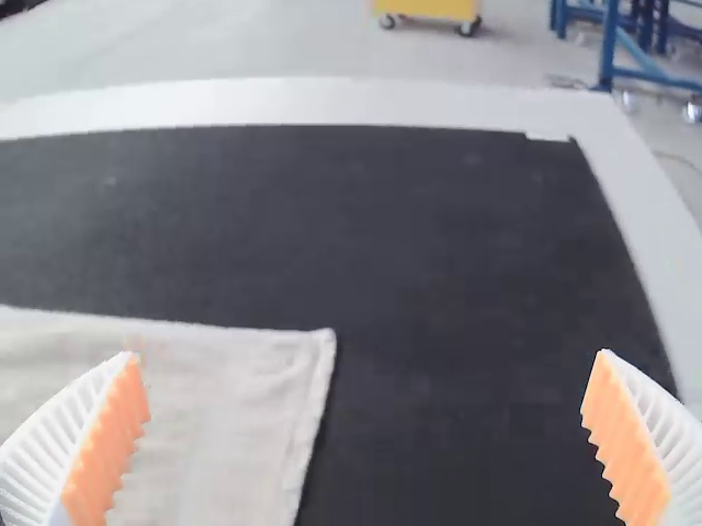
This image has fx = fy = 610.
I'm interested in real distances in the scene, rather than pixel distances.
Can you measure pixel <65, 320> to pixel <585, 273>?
Approximately 0.531 metres
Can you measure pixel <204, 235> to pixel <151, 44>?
Approximately 3.526 metres
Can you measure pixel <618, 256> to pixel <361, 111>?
Approximately 0.482 metres
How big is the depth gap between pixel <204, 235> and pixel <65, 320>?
Approximately 0.110 metres
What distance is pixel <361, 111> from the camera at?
Approximately 0.919 metres
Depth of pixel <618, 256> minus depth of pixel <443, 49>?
Approximately -2.797 metres
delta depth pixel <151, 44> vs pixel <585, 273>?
Approximately 2.999 metres
